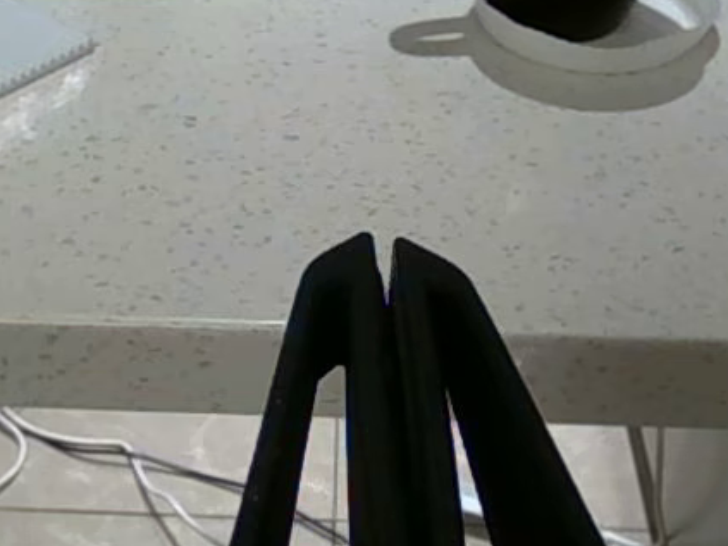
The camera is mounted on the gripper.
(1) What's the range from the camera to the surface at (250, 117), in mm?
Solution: 438 mm
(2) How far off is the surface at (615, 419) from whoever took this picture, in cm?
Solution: 36.8 cm
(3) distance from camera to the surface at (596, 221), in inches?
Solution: 15.5 in
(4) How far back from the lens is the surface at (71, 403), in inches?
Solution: 14.2 in
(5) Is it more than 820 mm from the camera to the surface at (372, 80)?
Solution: no
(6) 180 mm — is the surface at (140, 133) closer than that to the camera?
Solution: no
